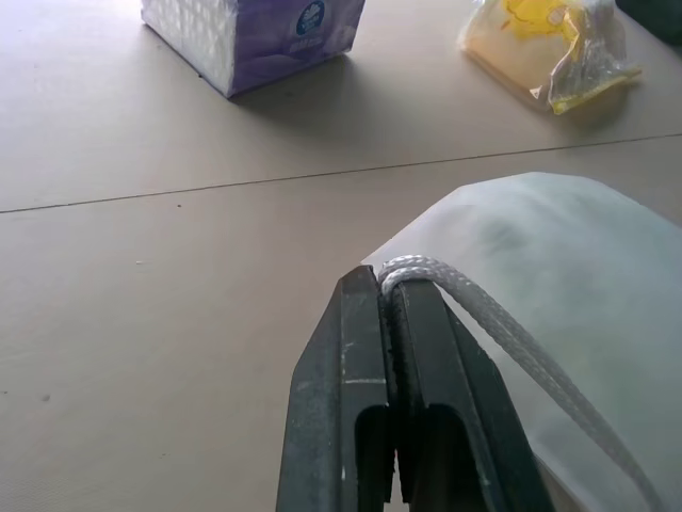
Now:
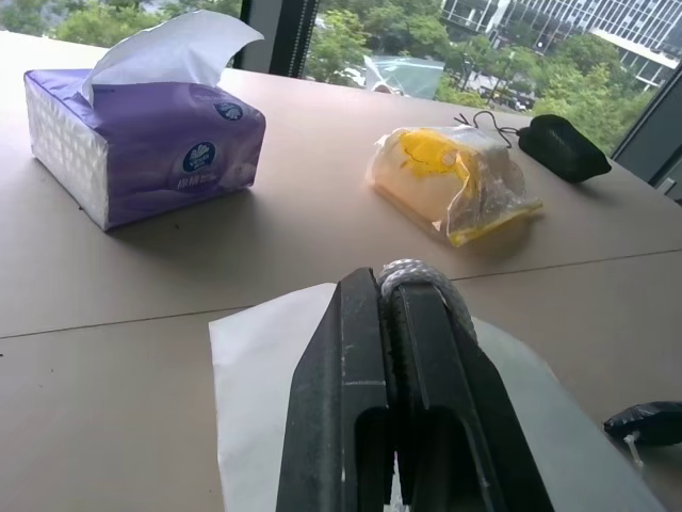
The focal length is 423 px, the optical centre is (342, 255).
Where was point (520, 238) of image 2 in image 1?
[616, 108]
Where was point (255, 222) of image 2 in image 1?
[358, 89]
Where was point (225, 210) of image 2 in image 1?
[329, 77]
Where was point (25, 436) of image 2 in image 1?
[218, 272]
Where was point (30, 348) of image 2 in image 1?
[198, 203]
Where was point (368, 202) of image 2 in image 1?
[461, 69]
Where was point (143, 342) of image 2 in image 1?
[287, 200]
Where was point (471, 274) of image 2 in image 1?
[567, 144]
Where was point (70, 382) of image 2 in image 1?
[238, 231]
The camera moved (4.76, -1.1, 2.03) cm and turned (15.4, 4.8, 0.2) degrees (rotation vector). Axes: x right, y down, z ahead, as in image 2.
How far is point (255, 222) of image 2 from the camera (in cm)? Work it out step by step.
Same point in image 1: (358, 89)
Lens distortion: small
Corrected for the turn = (358, 89) rotated by (-15.4, -4.8, -0.2) degrees = (322, 210)
Parallax in x = 322 − 255 = 67 px
Pixels from centre = 322 − 342 = -20 px
Depth = (focal length × move right − pixels from centre × move ahead) / parallax = (423 × 4.76 − (-20) × 2.03) / 67 = (2013.48 − (-40.6)) / 67 = 2054.08 / 67 = 30.7 cm
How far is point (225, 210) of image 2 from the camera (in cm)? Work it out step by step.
Same point in image 1: (329, 77)
Lens distortion: small
Corrected for the turn = (329, 77) rotated by (-15.4, -4.8, -0.2) degrees = (295, 199)
Parallax in x = 295 − 225 = 70 px
Pixels from centre = 295 − 342 = -47 px
Depth = (focal length × move right − pixels from centre × move ahead) / parallax = (423 × 4.76 − (-47) × 2.03) / 70 = (2013.48 − (-95.41)) / 70 = 2108.89 / 70 = 30.1 cm
